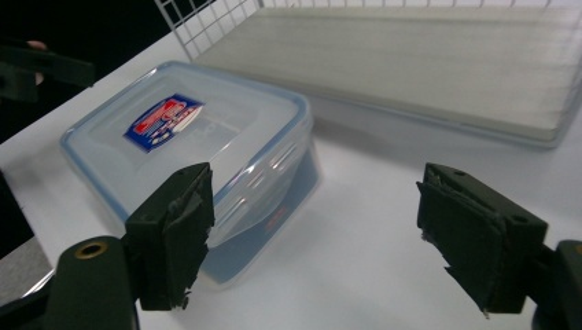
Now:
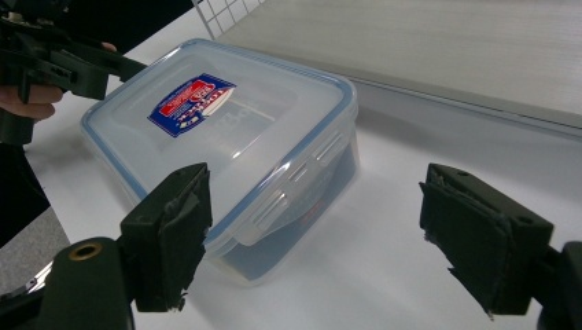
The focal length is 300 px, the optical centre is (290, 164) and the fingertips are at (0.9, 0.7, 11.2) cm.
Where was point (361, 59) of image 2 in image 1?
[323, 76]
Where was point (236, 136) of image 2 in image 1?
[203, 149]
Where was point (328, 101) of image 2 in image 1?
[286, 114]
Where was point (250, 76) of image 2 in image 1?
[218, 94]
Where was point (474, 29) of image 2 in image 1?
[423, 48]
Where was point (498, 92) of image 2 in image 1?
[442, 104]
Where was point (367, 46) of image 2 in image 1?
[328, 64]
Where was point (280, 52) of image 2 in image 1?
[252, 72]
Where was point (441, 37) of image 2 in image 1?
[394, 55]
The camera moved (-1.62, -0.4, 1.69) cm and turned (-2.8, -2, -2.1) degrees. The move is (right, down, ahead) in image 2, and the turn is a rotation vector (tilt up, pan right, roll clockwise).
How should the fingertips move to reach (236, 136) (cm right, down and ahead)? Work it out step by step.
Same point in image 1: (203, 149)
Lens distortion: small
Without the rotation = (203, 149) rotated by (2.8, 2, 2.1) degrees = (215, 131)
Shift in x = 215 - 236 = -21 px
Pixels from centre = 215 - 290 = -75 px
Depth = (focal length × move right - pixels from centre × move ahead) / shift = (300 × (-1.62) - (-75) × 1.69) / (-21) = (-486 - (-126.75)) / (-21) = -359.25 / (-21) = 17.1 cm
Right of the camera = (x - centre x) × depth / focal length = (236 - 290) × 17.1 / 300 = -3.1 cm
Down from the camera = (y - centre y) × depth / focal length = (136 - 164) × 17.1 / 300 = -1.6 cm
Offset = (right, down, depth) - fingertips = (-3.1, -1.6, 17.1) - (0.9, 0.7, 11.2) = (-4.0, -2.3, 5.9) cm
Would the fingertips close on that exact spot? no
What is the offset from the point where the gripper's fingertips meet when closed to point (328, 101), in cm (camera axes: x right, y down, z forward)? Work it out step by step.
Same point in image 1: (286, 114)
Lens distortion: small
Without the rotation = (286, 114) rotated by (2.8, 2, 2.1) degrees = (299, 99)
Shift in x = 299 - 328 = -29 px
Pixels from centre = 299 - 290 = 9 px
Depth = (focal length × move right - pixels from centre × move ahead) / shift = (300 × (-1.62) - 9 × 1.69) / (-29) = (-486 - 15.21) / (-29) = -501.21 / (-29) = 17.3 cm
Right of the camera = (x - centre x) × depth / focal length = (328 - 290) × 17.3 / 300 = 2.2 cm
Down from the camera = (y - centre y) × depth / focal length = (101 - 164) × 17.3 / 300 = -3.6 cm
Offset = (right, down, depth) - fingertips = (2.2, -3.6, 17.3) - (0.9, 0.7, 11.2) = (1.3, -4.3, 6.1) cm
Would the fingertips close on that exact spot? no
